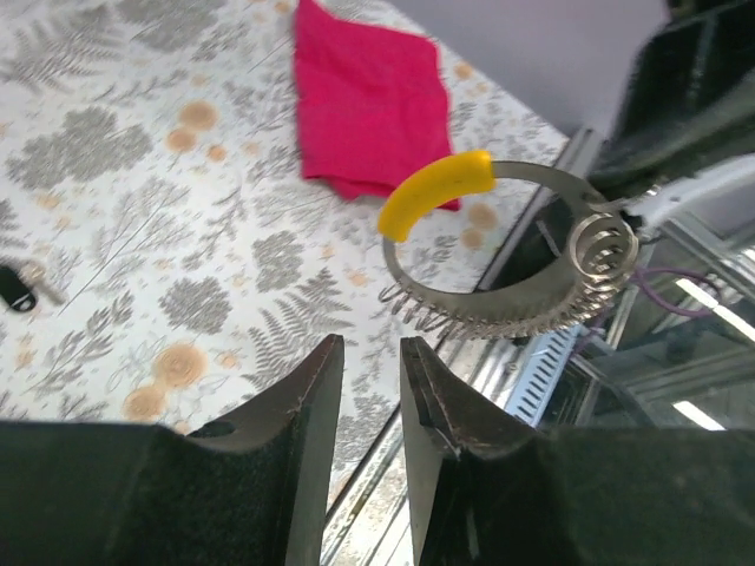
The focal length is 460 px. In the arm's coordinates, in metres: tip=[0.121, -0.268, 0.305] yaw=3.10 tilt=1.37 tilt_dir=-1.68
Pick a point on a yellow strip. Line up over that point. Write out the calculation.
Yellow strip: at (452, 177)
Spot straight below the gripper: (268, 459)
Error right in the picture ≈ 0.030 m
Error up in the picture ≈ 0.069 m
Picture right, in the arm's axes = (cos(yaw), sin(yaw)) = (cos(3.10), sin(3.10)) = (-0.999, 0.042)
Picture up, in the arm's axes = (-sin(yaw), cos(yaw)) = (-0.042, -0.999)
Move = error right * picture right + error up * picture up = 0.030 * (-0.999, 0.042) + 0.069 * (-0.042, -0.999) = (-0.033, -0.068) m
New position = tip + move = (0.121, -0.268) + (-0.033, -0.068) = (0.088, -0.336) m
Distance to move = sqrt((-0.033)^2 + (-0.068)^2) = 0.076 m
Already lined up (within 0.02 m)? 0.076 >= 0.02, so no
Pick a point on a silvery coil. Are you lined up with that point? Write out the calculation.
Silvery coil: at (580, 283)
Spot straight below the gripper: (268, 459)
Error right in the picture ≈ 0.075 m
Error up in the picture ≈ 0.026 m
Picture right, in the arm's axes = (cos(yaw), sin(yaw)) = (cos(3.10), sin(3.10)) = (-0.999, 0.042)
Picture up, in the arm's axes = (-sin(yaw), cos(yaw)) = (-0.042, -0.999)
Move = error right * picture right + error up * picture up = 0.075 * (-0.999, 0.042) + 0.026 * (-0.042, -0.999) = (-0.076, -0.023) m
New position = tip + move = (0.121, -0.268) + (-0.076, -0.023) = (0.045, -0.291) m
Distance to move = sqrt((-0.076)^2 + (-0.023)^2) = 0.079 m
Lined up (within 0.02 m)? 0.079 >= 0.02, so no
